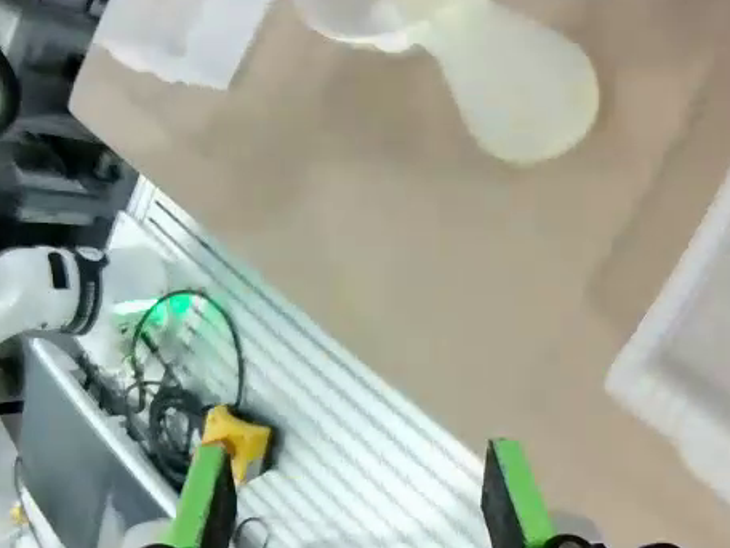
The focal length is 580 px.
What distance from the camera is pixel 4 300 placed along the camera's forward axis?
2.083ft

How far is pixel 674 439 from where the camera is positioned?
34.4 cm

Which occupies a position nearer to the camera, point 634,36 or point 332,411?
point 634,36

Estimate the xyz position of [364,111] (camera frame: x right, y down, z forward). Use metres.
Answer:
(0.000, -0.142, 0.495)

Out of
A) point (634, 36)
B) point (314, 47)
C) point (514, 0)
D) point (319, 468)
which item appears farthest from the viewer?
point (319, 468)

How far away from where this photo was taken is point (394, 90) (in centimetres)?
48.0

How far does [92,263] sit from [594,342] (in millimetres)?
650

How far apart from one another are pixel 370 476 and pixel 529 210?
1.222 ft

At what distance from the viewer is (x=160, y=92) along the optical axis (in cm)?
65.8

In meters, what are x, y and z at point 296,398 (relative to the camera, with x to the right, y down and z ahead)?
(-0.083, 0.152, 0.699)

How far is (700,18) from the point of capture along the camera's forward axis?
13.60 inches

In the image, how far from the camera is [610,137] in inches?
15.04

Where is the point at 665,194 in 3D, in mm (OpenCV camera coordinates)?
(205, -57, 360)

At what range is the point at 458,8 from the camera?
0.450m

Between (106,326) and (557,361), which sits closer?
(557,361)

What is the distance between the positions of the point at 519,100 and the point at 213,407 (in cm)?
57.1

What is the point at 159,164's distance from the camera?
25.60 inches

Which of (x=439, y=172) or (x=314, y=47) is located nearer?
(x=439, y=172)

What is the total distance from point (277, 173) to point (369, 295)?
15.5cm

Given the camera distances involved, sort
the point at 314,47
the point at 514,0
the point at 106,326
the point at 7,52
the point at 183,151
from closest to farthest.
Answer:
the point at 514,0 → the point at 314,47 → the point at 183,151 → the point at 106,326 → the point at 7,52

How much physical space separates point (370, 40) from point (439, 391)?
12.14 inches

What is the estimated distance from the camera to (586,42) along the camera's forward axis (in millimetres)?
393

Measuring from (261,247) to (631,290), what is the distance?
1.108 feet
